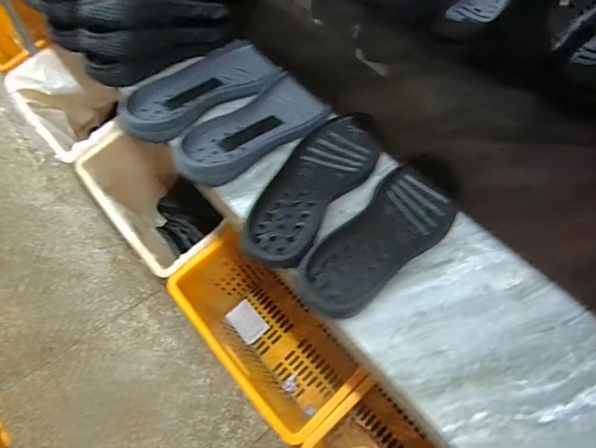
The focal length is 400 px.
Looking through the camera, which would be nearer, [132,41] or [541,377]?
[541,377]

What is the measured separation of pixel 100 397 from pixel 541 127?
139.7 centimetres

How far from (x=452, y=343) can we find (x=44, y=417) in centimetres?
132.5

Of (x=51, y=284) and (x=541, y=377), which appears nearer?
(x=541, y=377)

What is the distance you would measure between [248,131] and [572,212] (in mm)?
511

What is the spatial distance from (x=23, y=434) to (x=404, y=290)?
1.319m

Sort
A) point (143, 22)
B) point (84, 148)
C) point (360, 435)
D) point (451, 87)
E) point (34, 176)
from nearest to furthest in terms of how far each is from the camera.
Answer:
point (143, 22) → point (451, 87) → point (360, 435) → point (84, 148) → point (34, 176)

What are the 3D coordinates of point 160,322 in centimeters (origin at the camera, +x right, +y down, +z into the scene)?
(-48.5, 34.8, 140.0)

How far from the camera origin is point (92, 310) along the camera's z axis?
1427 mm

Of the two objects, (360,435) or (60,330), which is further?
(60,330)

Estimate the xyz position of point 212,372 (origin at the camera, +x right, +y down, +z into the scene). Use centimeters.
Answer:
(-28.3, 49.0, 131.2)

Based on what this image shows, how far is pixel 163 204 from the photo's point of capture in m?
1.443

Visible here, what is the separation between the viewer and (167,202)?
144.5 centimetres

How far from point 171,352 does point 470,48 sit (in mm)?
1224

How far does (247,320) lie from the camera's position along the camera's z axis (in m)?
1.287

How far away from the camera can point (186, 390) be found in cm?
127.6

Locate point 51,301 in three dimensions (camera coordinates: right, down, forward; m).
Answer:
(-0.906, 0.285, 1.455)

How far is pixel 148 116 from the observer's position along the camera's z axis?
575 mm

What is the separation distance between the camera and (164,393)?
4.164 ft

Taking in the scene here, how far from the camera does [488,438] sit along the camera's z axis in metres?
0.393

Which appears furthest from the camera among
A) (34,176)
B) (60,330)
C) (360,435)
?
(34,176)

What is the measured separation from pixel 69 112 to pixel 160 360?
0.936 metres

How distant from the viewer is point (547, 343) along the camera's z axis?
0.445 meters
